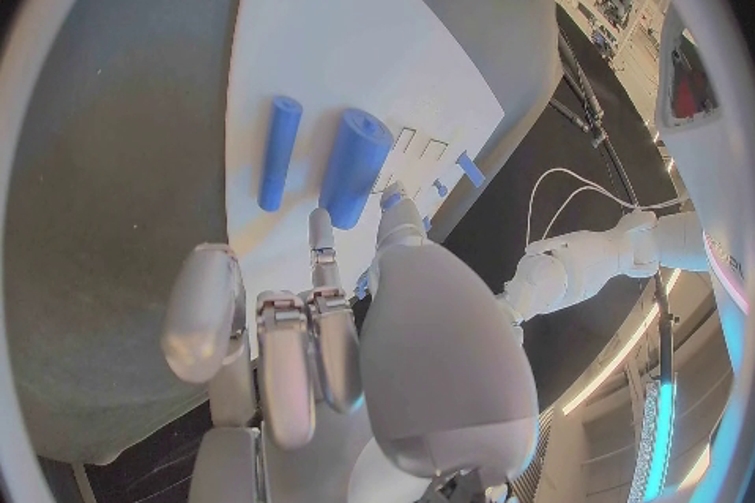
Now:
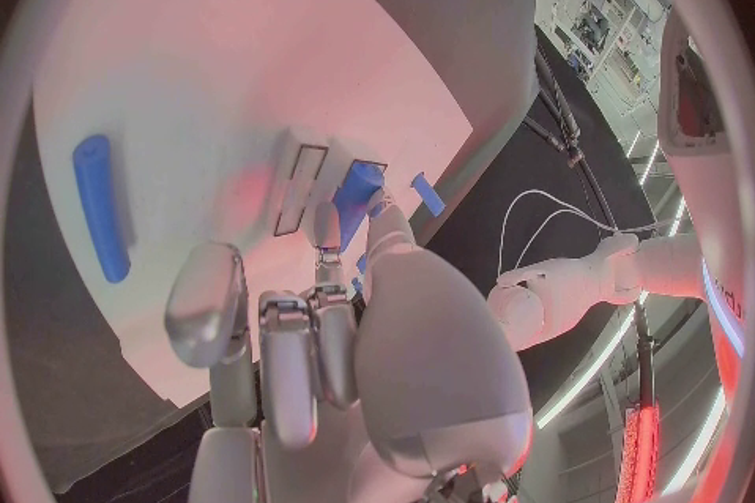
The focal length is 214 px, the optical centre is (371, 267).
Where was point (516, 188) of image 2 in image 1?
[542, 166]
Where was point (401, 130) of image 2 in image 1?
[454, 116]
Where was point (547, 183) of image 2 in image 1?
[571, 162]
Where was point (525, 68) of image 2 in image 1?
[549, 51]
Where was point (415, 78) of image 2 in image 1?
[466, 78]
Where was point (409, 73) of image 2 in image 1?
[463, 75]
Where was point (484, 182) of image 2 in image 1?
[513, 160]
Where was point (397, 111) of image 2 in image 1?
[453, 102]
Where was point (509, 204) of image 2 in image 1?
[536, 180]
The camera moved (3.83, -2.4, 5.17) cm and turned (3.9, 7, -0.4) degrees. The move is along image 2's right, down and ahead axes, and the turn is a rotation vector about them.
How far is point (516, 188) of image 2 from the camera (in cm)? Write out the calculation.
Match in image 1: (542, 166)
Lens distortion: too large to triangulate
Depth by eye: about 57.4 cm
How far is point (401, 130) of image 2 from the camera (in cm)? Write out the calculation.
Match in image 1: (454, 116)
Lens distortion: too large to triangulate
Depth by eye: about 15.5 cm
